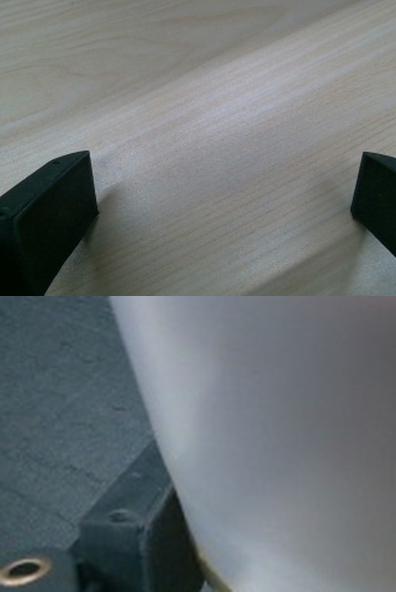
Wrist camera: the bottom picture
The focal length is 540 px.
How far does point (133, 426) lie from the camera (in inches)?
9.07

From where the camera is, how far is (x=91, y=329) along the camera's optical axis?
28.0 cm

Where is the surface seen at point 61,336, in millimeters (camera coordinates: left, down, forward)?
(63, -51, 278)

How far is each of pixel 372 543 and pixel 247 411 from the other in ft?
0.061

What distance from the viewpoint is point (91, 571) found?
76 millimetres

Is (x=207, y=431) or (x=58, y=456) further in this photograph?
(x=58, y=456)

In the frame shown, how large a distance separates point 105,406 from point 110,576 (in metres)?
0.170

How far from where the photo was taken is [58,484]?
21.1 centimetres

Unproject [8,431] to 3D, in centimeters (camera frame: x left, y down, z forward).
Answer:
(7.1, -0.5, 23.3)

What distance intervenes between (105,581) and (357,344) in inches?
2.03

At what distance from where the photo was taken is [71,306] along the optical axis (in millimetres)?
295

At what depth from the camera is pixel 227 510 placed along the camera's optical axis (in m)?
0.061

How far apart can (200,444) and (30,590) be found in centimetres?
2.8

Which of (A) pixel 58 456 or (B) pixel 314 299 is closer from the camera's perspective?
(B) pixel 314 299

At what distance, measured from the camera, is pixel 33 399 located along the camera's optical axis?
24.7cm

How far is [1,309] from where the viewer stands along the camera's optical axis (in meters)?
0.297

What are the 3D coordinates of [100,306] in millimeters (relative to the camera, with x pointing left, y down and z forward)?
(47, -70, 294)

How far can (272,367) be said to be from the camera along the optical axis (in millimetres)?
41

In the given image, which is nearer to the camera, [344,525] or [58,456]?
[344,525]
